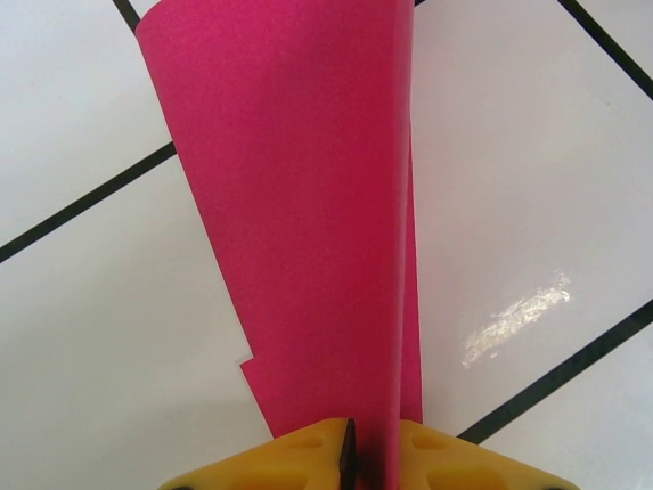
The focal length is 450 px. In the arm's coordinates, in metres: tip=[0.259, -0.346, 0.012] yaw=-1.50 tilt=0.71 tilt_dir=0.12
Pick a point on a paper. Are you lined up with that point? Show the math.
Paper: pixel (309, 228)
Where the gripper would land, going straight down: (369, 440)
Gap right in the image ≈ -0.015 m
Gap up in the image ≈ 0.047 m
Image right, in the arm's axes = (cos(yaw), sin(yaw)) = (cos(-1.50), sin(-1.50)) = (0.071, -0.997)
Image up, in the arm's axes = (-sin(yaw), cos(yaw)) = (0.997, 0.071)
Move = gap right · image right + gap up · image up = -0.015 · (0.071, -0.997) + 0.047 · (0.997, 0.071) = (0.046, 0.018) m
New position = tip + move = (0.259, -0.346) + (0.046, 0.018) = (0.305, -0.328) m
Length of the move = √(0.046² + 0.018²) = 0.049 m
Lined up (within 0.02 m)? 0.049 ≥ 0.02, so no
